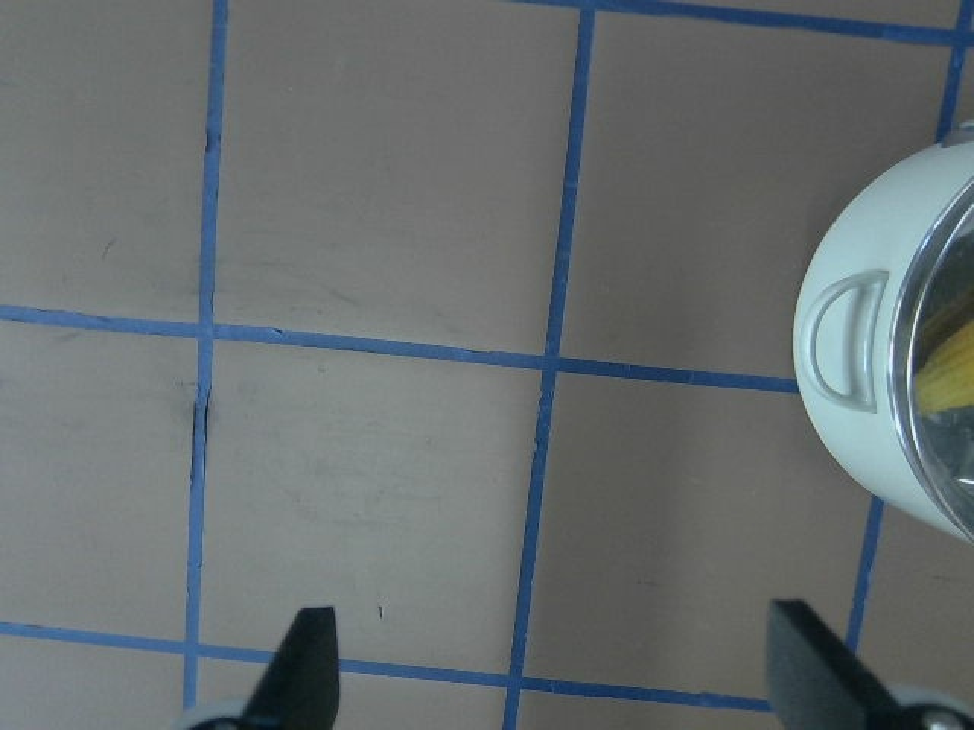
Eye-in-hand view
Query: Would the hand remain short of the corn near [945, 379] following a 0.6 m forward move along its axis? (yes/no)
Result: no
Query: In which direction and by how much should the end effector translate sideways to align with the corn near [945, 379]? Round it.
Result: right: 0.26 m
